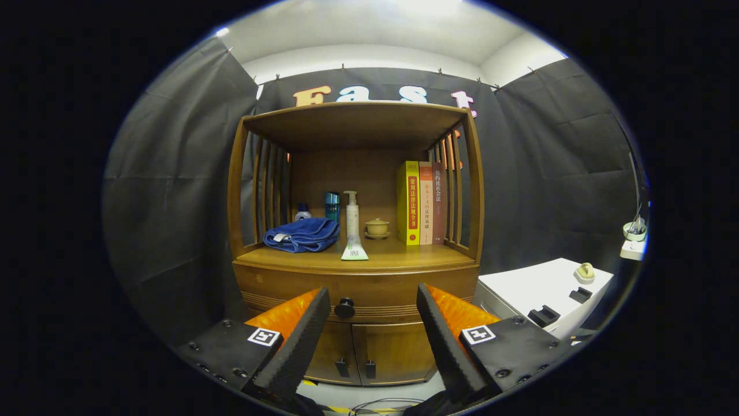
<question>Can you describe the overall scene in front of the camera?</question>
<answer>A wooden cabinet with an open shelf stands in front of black curtains, with colorful letters on the curtain behind it. The shelf holds a blue cloth, some bottles, a tube, a small lidded pot and a few upright books. A white cabinet stands to the right, and an open gripper with orange inner parts reaches in from the bottom.</answer>
<question>Depth estimate for the white pump bottle at (351, 215), please.</question>
<answer>~635 mm</answer>
<question>Which is at a greater distance from the camera, the small lidded cup at (377, 227) or the tube at (354, 251)?</question>
<answer>the small lidded cup</answer>
<question>Compute the depth of the wooden cabinet at (254, 289) in camera coordinates.</question>
<answer>~314 mm</answer>
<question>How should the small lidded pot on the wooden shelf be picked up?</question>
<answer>Grip it gently around its body and keep it level so the lid doesn't slide off.</answer>
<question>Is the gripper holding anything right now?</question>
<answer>No, its jaws are open and empty.</answer>
